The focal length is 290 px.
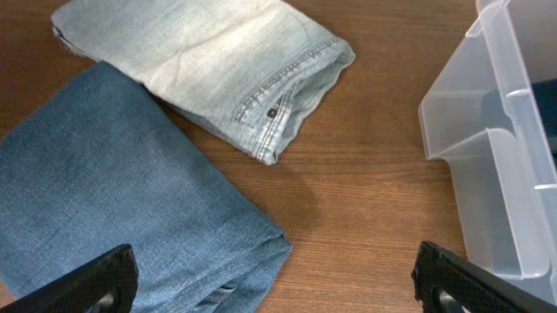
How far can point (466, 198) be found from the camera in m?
0.24

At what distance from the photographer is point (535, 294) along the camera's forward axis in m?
0.17

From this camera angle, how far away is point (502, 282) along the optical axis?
67 millimetres

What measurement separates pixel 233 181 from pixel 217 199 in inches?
2.50

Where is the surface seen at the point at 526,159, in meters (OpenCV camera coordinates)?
(0.128, 0.001, 0.147)

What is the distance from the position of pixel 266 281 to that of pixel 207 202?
3.34 inches

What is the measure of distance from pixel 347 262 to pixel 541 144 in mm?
167

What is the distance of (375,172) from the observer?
0.914ft

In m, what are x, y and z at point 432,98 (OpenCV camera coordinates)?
(0.143, -0.054, 0.267)

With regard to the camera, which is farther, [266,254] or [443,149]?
[443,149]

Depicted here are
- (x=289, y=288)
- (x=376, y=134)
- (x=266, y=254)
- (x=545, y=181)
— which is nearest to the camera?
(x=545, y=181)

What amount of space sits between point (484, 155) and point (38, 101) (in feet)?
1.40

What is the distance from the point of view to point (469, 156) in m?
0.22

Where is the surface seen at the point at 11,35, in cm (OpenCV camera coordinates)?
(-32.0, -14.6, 34.4)

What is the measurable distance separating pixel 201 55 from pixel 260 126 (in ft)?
0.29

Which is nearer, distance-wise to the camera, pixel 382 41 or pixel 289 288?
pixel 289 288

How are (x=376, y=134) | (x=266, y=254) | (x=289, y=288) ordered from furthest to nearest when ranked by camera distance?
(x=376, y=134), (x=289, y=288), (x=266, y=254)

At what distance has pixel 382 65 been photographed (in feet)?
1.03

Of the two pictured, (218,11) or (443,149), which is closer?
(443,149)

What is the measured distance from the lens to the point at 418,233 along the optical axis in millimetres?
261

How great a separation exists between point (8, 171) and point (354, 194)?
289 millimetres

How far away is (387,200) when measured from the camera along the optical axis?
10.64 inches

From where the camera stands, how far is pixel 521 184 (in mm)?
170
